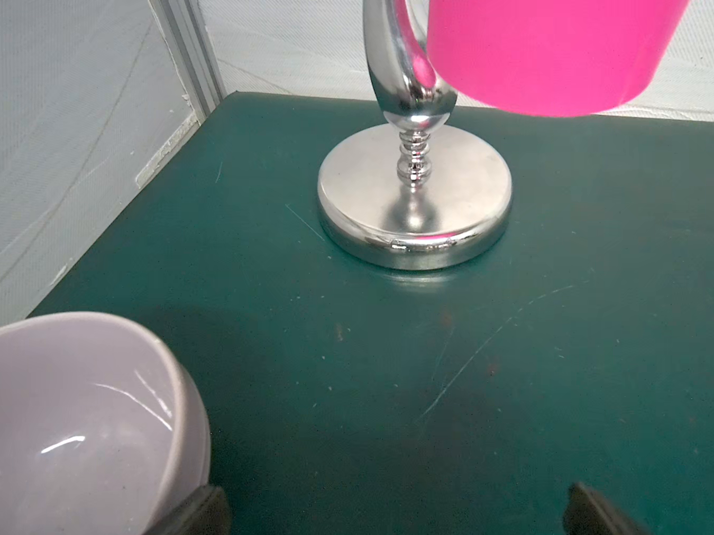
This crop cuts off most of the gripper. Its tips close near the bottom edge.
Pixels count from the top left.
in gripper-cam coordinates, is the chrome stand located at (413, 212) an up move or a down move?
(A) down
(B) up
B
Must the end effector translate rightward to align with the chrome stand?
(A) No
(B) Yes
B
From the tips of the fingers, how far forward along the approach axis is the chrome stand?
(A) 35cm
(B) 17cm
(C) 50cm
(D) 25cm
B
